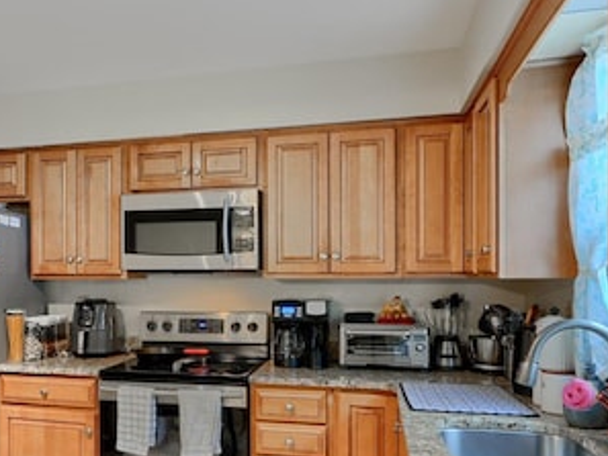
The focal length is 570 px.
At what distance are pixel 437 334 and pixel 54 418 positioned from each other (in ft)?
6.65

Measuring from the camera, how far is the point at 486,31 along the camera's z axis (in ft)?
7.60

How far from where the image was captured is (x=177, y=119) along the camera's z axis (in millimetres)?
3045

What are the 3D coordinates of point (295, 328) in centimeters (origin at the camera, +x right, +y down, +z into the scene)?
(-6, 52, 296)

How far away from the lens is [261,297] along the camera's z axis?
3256 millimetres

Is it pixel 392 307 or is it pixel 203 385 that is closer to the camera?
pixel 203 385

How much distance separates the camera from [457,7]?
249 centimetres

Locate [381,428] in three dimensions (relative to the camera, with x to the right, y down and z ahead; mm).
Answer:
(321, 888, 2560)

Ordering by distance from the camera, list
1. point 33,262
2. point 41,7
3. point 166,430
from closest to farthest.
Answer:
point 41,7 → point 166,430 → point 33,262

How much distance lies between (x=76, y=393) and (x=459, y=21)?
96.1 inches

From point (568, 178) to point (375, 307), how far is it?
122cm

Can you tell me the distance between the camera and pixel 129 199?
302 cm

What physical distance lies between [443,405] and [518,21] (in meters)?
1.27

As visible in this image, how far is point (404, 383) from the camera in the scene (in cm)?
256

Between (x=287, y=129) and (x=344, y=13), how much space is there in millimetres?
708

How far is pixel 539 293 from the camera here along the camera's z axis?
2987mm

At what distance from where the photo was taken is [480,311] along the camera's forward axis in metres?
3.19

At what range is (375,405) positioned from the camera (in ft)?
8.45

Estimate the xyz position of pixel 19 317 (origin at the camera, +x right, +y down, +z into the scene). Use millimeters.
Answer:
(-1554, 490, 2878)

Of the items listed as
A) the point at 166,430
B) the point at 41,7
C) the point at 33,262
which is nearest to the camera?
the point at 41,7

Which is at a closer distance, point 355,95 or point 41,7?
point 41,7

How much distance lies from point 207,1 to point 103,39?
0.59 metres
